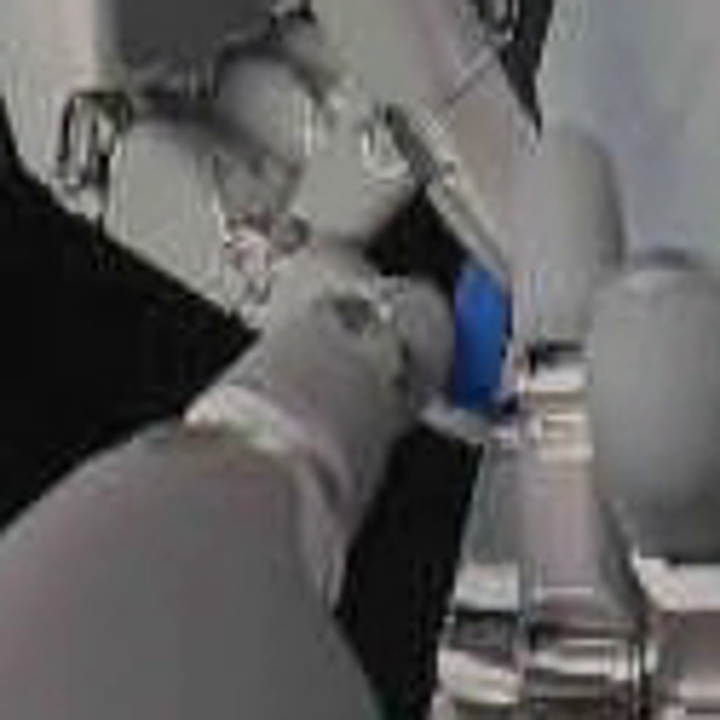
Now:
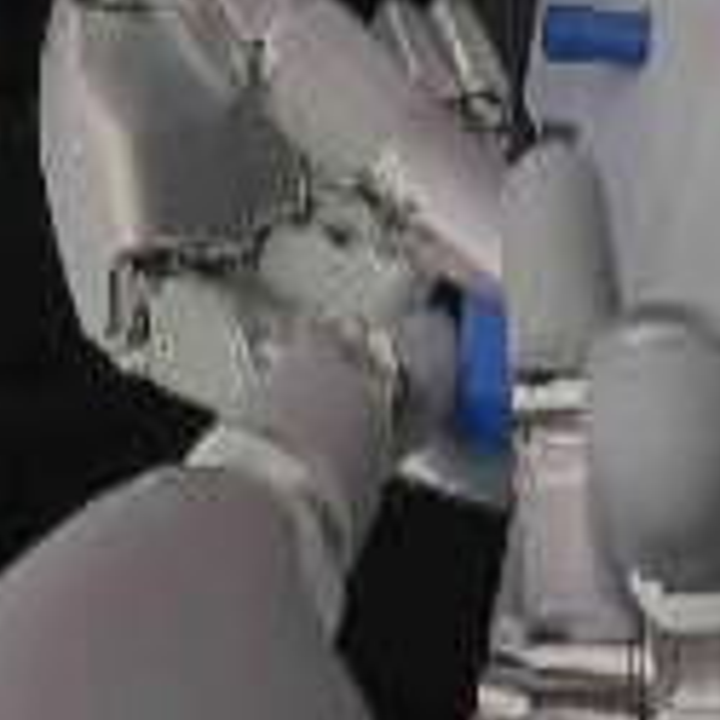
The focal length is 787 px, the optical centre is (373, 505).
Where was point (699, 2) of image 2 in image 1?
out of view
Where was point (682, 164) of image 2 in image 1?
out of view
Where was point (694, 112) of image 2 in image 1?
out of view
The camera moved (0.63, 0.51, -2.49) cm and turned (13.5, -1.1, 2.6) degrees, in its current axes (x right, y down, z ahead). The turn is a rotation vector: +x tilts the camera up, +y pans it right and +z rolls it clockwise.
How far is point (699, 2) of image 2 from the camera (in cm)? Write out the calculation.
Match in image 1: out of view, so can't triangulate
Depth: about 21.9 cm
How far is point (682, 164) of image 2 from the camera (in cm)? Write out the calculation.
Match in image 1: out of view, so can't triangulate
Depth: about 23.8 cm
